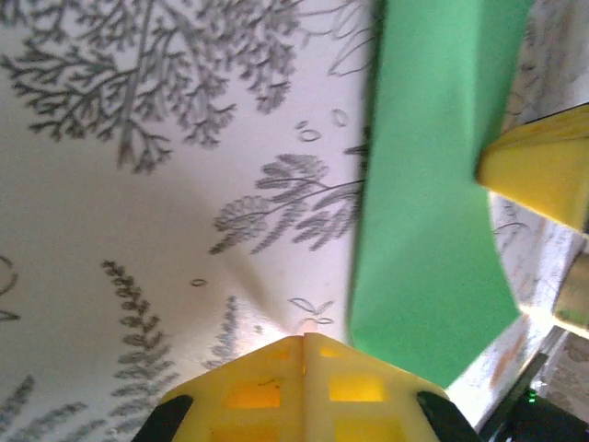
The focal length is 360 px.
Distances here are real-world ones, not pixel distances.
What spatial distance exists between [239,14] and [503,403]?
453 mm

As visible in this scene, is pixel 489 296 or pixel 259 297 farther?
pixel 489 296

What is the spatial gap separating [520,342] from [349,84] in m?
0.363

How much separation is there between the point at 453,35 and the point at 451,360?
0.119 metres

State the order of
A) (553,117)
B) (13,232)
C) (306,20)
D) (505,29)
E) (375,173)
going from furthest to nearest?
(553,117) > (505,29) > (375,173) > (306,20) > (13,232)

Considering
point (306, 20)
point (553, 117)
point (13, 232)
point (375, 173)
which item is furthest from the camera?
point (553, 117)

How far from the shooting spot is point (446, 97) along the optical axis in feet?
0.371

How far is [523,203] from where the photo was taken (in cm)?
13.7

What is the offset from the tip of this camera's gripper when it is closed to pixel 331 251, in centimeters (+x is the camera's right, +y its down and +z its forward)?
(0.8, -2.6, 0.5)

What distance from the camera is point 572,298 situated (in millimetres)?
411

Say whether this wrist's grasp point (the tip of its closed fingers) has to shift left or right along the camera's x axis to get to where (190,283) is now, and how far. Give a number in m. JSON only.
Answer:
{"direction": "left", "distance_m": 0.023}

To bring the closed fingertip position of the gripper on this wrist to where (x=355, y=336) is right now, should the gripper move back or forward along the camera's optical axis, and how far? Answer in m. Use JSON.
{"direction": "forward", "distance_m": 0.025}

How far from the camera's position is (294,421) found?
56 mm

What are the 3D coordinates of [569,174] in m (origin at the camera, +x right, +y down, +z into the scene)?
(0.095, -0.016, 0.124)

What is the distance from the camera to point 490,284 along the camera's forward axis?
6.42 inches

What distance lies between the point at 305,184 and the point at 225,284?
29 mm

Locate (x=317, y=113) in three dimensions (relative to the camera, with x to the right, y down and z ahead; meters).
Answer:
(0.005, -0.024, 0.080)

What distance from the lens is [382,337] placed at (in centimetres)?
12.5

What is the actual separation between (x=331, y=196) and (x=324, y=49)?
0.034m

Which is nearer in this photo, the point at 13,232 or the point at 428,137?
the point at 13,232

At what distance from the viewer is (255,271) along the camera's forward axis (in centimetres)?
8.2

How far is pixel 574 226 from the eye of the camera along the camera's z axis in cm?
12.6

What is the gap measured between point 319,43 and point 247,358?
69 millimetres

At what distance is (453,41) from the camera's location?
0.106 m

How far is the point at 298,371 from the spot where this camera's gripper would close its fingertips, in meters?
0.023

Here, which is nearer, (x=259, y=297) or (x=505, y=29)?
(x=259, y=297)

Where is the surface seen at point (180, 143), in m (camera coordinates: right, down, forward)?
(-0.020, -0.013, 0.061)
